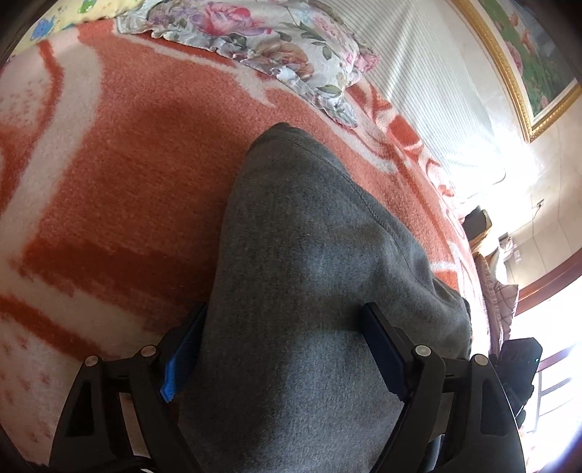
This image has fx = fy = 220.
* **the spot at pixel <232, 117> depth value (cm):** 18.4
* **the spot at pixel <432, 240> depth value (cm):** 35.9
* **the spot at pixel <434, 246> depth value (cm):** 35.4
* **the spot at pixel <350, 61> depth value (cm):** 31.6
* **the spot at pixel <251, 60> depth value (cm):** 23.3
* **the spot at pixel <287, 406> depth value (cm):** 7.2
